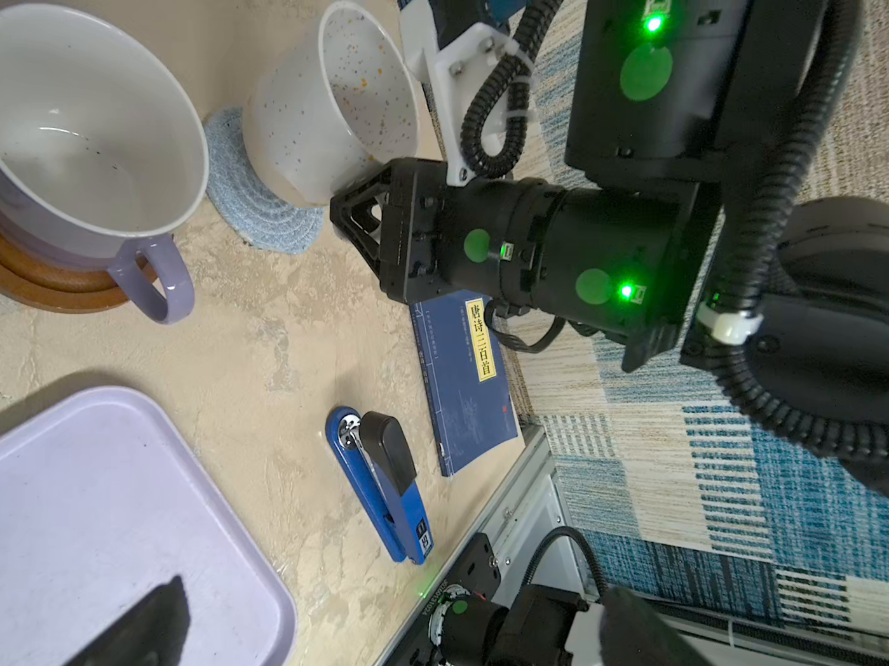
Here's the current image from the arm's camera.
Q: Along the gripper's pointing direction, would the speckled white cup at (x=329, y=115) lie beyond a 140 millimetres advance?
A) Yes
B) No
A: A
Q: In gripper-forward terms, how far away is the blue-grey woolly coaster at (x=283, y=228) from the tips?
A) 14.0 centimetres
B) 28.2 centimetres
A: B
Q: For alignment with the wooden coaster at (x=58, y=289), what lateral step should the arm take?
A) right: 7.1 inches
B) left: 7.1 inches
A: B
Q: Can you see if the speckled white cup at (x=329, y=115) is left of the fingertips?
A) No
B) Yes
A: B
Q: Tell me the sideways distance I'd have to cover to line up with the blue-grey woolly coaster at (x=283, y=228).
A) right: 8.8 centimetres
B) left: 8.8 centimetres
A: B
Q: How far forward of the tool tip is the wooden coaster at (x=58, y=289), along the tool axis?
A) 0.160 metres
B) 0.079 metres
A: A
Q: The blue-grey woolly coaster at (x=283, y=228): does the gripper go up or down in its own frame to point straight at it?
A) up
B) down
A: A
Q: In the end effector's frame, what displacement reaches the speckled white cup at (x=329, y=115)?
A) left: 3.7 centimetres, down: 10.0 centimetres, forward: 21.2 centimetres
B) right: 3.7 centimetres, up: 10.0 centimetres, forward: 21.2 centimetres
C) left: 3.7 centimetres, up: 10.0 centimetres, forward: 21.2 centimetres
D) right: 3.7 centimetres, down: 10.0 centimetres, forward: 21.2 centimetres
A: C
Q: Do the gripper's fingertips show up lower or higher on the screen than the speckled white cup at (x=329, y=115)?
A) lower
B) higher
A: A
